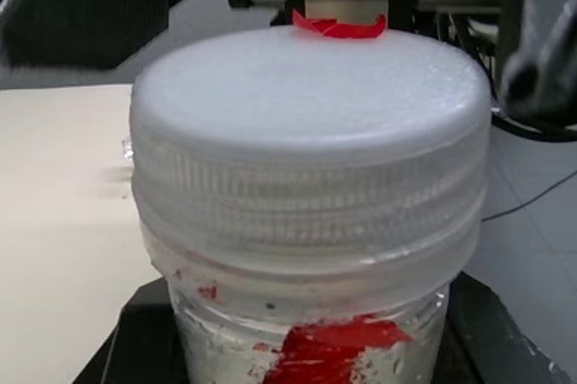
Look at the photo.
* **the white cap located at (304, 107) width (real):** 3 centimeters
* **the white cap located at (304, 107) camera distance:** 6 centimeters
